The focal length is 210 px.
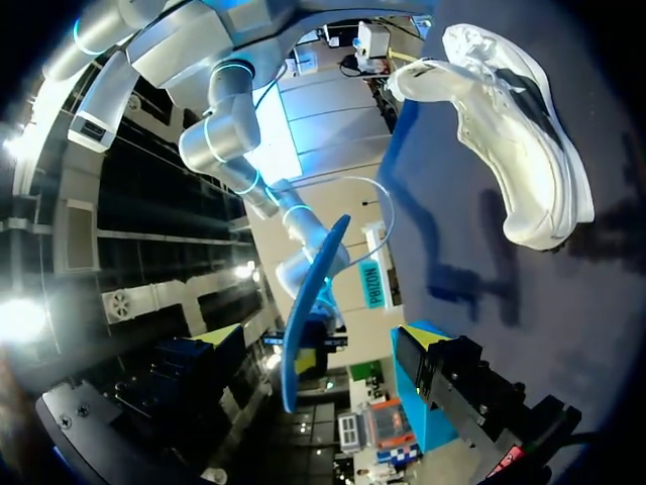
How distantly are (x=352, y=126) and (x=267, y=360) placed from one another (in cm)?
721.0

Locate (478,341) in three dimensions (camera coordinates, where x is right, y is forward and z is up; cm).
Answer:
(34.3, 33.7, -20.3)

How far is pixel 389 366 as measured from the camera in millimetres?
5110

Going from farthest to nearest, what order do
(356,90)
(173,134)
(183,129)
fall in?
(183,129)
(173,134)
(356,90)

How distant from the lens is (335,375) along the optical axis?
6201 mm

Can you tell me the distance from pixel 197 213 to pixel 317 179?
456.2 centimetres

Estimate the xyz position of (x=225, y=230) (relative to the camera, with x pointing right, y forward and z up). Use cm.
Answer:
(-301.8, 624.9, 52.1)

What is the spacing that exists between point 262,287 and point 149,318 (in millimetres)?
3961

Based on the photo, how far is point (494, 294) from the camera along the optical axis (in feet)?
0.939

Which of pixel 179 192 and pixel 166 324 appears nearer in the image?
pixel 166 324

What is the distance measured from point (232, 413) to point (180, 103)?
263.22 inches

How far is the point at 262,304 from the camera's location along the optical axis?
22.539ft

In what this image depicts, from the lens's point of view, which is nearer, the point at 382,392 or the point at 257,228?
the point at 257,228

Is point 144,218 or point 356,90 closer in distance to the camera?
point 356,90

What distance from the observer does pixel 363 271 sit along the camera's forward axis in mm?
1807

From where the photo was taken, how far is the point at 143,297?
10.490ft

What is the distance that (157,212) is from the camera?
12.745 ft

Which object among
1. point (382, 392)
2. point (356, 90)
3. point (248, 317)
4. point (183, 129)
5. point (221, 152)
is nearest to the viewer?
point (221, 152)

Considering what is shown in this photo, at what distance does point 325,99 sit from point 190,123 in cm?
470.8

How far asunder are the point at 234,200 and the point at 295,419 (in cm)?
795.9

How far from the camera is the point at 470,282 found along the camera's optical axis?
366 mm

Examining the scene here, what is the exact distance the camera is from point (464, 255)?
14.90 inches

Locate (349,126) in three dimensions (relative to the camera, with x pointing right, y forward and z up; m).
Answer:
(0.331, 2.194, 1.406)
